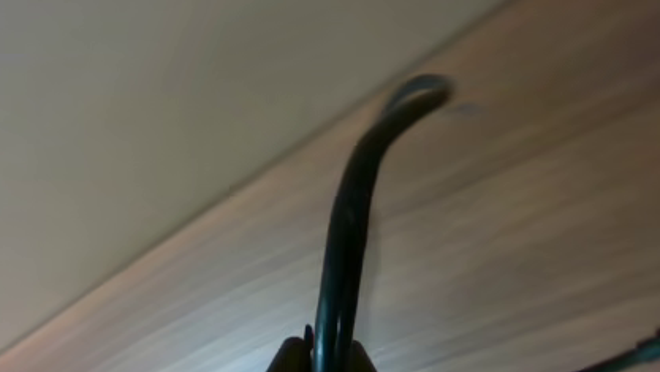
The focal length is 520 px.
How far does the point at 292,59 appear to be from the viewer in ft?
1.358

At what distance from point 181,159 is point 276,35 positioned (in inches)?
6.53

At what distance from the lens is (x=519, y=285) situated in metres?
0.376

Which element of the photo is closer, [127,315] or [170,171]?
[170,171]

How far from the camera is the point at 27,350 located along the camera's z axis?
27.78 inches

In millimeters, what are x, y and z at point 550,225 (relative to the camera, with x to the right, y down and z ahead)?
(160, 29, 374)

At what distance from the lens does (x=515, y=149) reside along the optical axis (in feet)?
1.311

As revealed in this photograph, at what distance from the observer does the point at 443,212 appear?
0.421m

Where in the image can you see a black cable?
(355, 208)

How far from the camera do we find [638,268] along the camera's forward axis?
338 millimetres

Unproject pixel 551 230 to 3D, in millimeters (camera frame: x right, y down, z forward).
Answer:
(160, 32, 373)

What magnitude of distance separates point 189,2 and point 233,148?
18.1cm

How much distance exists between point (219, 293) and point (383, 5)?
328 mm

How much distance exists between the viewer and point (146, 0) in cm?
32.5

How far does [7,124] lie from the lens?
14.84 inches

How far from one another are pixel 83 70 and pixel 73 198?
174 millimetres

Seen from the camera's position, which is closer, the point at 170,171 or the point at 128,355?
the point at 170,171

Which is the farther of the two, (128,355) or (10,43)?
(128,355)
